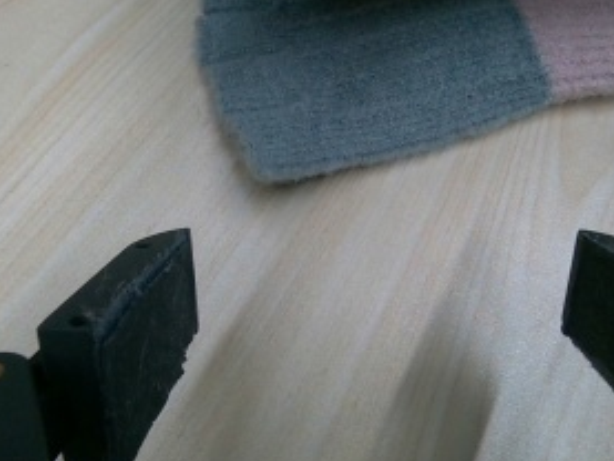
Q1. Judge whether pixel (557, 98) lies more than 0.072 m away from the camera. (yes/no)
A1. yes

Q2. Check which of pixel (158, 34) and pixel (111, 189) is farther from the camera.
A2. Farther: pixel (158, 34)

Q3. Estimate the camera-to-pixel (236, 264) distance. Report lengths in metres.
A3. Somewhere near 0.126 m.

